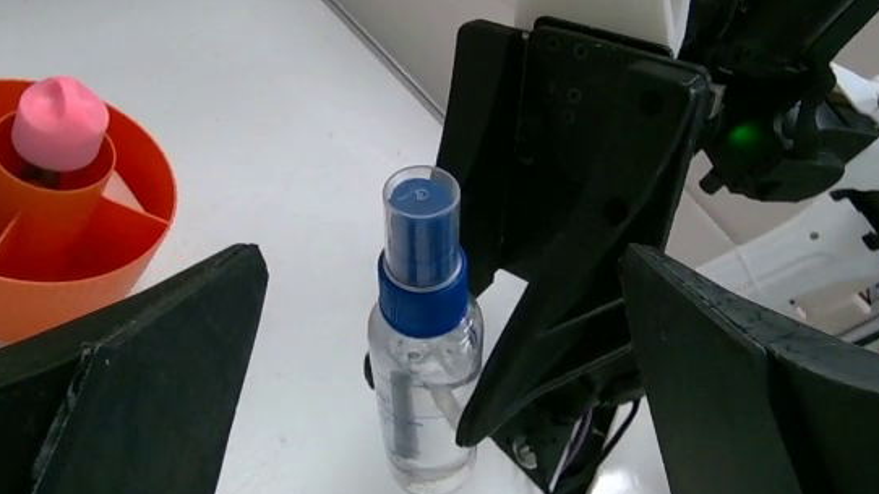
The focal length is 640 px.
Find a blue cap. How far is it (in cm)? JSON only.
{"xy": [420, 195], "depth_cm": 13.8}
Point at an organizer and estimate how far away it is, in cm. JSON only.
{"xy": [60, 255], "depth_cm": 38.1}
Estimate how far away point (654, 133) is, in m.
0.180
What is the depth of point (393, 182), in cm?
13.9
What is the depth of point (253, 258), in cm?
14.3
